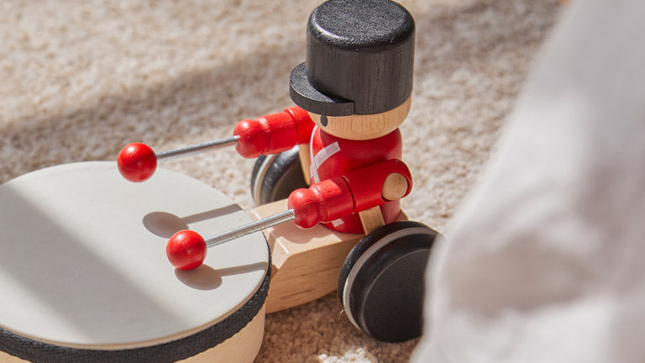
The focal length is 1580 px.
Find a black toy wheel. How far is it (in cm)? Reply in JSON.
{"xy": [387, 281], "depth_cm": 64.2}
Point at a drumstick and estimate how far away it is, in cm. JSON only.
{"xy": [306, 207], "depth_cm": 63.4}
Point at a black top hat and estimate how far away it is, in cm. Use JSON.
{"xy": [356, 58], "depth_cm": 61.3}
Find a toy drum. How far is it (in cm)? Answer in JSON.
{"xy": [102, 291], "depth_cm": 61.5}
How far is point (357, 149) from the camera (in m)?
0.646
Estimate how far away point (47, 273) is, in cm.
62.2
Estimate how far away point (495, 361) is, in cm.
43.1
